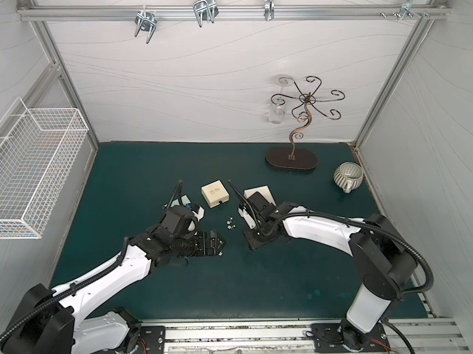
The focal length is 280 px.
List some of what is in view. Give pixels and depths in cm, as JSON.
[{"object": "black metal jewelry stand", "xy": [291, 158], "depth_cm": 116.9}, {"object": "clear glass on stand", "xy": [276, 112], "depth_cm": 106.1}, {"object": "white wire basket", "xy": [41, 149], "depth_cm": 77.2}, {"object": "grey ribbed ceramic ornament", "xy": [349, 175], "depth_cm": 111.0}]
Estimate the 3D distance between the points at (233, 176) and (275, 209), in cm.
42.2
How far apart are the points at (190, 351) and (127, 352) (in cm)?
16.9
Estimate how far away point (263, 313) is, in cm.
80.0
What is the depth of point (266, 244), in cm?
82.4
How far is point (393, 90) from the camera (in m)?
1.037
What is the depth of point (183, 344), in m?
0.746
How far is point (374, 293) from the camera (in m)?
0.506
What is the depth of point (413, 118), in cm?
94.5
